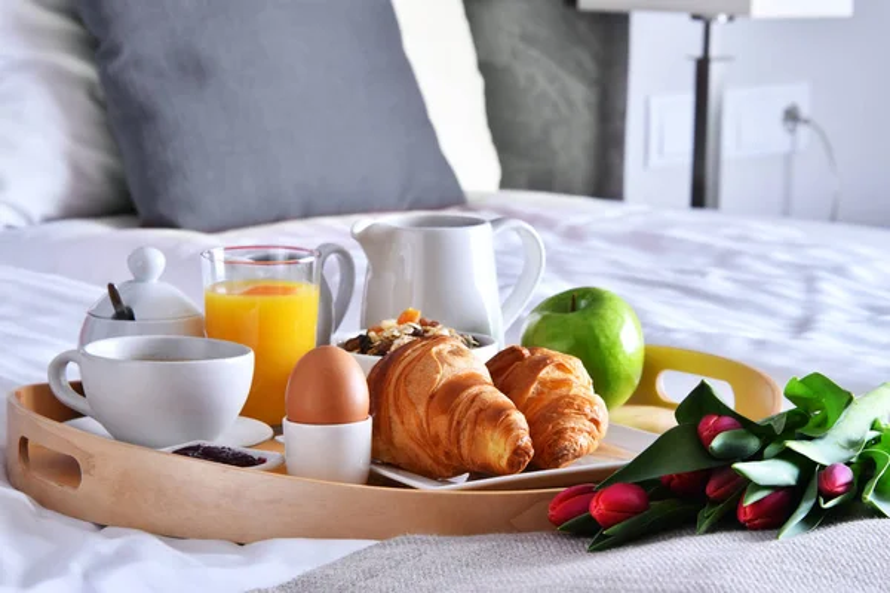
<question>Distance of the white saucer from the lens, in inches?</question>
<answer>Depth: 44.1 in.</answer>
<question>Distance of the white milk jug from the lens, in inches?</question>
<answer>Depth: 48.3 in.</answer>
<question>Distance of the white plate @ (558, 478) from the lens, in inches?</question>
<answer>Depth: 40.9 in.</answer>
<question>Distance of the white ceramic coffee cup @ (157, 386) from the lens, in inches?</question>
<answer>Depth: 41.4 in.</answer>
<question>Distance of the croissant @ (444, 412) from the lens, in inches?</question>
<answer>Depth: 41.3 in.</answer>
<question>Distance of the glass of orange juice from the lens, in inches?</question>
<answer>Depth: 45.9 in.</answer>
